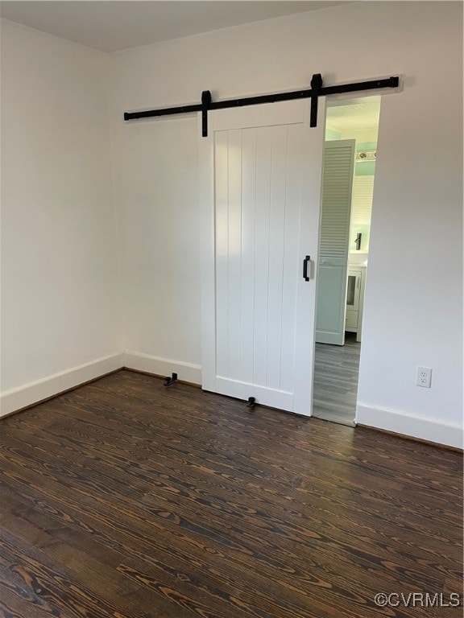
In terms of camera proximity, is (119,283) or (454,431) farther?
(119,283)

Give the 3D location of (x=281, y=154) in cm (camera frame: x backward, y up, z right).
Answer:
(-269, 101, 32)

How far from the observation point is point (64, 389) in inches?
131

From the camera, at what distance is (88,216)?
3.37 meters

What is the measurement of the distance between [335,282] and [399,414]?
2.07 metres

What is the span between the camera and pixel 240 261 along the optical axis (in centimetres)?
301

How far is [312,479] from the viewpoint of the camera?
2.27 metres

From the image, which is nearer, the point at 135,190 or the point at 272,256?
the point at 272,256

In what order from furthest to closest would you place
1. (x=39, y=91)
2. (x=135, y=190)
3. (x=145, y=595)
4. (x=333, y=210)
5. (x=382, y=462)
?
(x=333, y=210), (x=135, y=190), (x=39, y=91), (x=382, y=462), (x=145, y=595)

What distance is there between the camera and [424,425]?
8.56ft

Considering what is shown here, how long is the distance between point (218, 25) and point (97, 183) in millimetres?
1491

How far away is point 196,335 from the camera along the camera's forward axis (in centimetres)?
342

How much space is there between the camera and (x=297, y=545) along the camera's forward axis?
5.96 feet

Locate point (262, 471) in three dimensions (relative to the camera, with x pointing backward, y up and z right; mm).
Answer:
(-2334, -920, 170)

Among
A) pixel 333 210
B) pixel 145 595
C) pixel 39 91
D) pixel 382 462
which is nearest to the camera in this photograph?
pixel 145 595

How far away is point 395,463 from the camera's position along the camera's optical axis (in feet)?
7.91

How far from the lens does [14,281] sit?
2.87 m

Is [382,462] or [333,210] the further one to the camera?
[333,210]

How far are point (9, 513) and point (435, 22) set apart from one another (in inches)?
130

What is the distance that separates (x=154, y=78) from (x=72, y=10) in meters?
0.76

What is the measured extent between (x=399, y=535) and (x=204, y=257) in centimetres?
214

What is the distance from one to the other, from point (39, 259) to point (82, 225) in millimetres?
488

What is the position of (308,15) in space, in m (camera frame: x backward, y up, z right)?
(-2.48, 1.76, 0.46)
